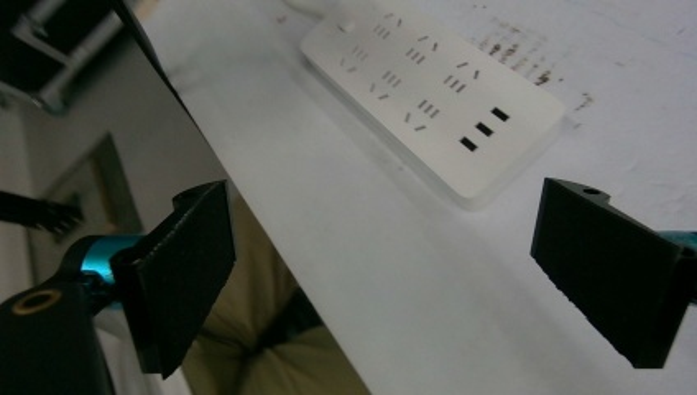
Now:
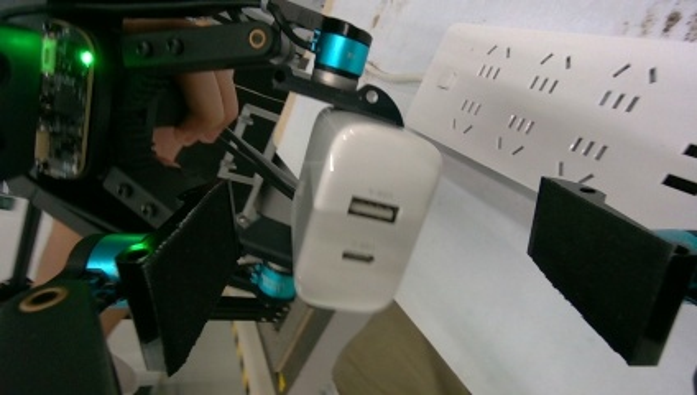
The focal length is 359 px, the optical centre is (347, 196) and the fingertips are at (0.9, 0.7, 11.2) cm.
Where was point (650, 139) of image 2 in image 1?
[462, 113]
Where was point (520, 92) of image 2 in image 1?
[398, 55]
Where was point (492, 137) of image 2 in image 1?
[368, 81]
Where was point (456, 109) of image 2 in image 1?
[347, 51]
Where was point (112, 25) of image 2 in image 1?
out of view
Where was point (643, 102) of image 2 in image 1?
[466, 89]
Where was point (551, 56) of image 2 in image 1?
[426, 38]
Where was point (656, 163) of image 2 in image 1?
[460, 128]
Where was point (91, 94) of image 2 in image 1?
out of view
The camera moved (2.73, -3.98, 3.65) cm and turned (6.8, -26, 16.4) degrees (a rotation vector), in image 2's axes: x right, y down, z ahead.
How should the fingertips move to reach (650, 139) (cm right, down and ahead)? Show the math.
Match in image 1: (462, 113)
Lens distortion: small
Corrected for the turn = (462, 113) rotated by (-6.8, 26, -16.4) degrees = (646, 77)
Disparity in y = 77 - 139 = -62 px
Pixels from centre = 77 - 196 = -119 px
Depth = (focal length * move down - pixels from centre * move ahead) / disparity = (359 * (-3.98) - (-119) * 3.65) / (-62) = (-1428.82 - (-434.35)) / (-62) = -994.47 / (-62) = 16.0 cm
Right of the camera = (x - centre x) * depth / focal length = (650 - 347) * 16.0 / 359 = 13.5 cm
Down from the camera = (y - centre y) * depth / focal length = (139 - 196) * 16.0 / 359 = -2.5 cm
From the fingertips = (right, down, depth) - fingertips = (13.5, -2.5, 16.0) - (0.9, 0.7, 11.2) = (12.6, -3.2, 4.8) cm
Between the fingers? no
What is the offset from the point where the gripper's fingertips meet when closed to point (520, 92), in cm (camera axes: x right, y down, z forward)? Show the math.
Match in image 1: (398, 55)
Lens distortion: small
Corrected for the turn = (398, 55) rotated by (-6.8, 26, -16.4) degrees = (535, 50)
Disparity in y = 50 - 92 = -42 px
Pixels from centre = 50 - 196 = -146 px
Depth = (focal length * move down - pixels from centre * move ahead) / disparity = (359 * (-3.98) - (-146) * 3.65) / (-42) = (-1428.82 - (-532.9)) / (-42) = -895.92 / (-42) = 21.3 cm
Right of the camera = (x - centre x) * depth / focal length = (520 - 347) * 21.3 / 359 = 10.3 cm
Down from the camera = (y - centre y) * depth / focal length = (92 - 196) * 21.3 / 359 = -6.2 cm
From the fingertips = (right, down, depth) - fingertips = (10.3, -6.2, 21.3) - (0.9, 0.7, 11.2) = (9.4, -6.9, 10.1) cm
Between the fingers? no
